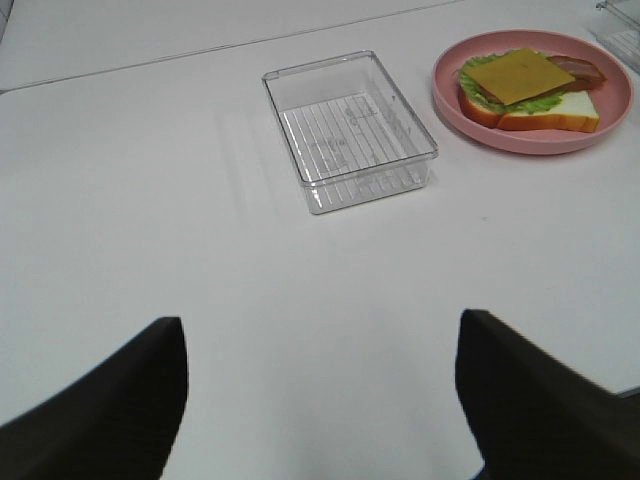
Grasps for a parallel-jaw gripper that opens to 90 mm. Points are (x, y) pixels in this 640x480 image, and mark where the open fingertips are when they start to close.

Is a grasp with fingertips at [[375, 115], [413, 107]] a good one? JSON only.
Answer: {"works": true}

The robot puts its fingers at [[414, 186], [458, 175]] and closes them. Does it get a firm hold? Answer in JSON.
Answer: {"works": false, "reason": "slips"}

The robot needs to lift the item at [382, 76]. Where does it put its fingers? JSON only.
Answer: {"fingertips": [[262, 154], [305, 140]]}

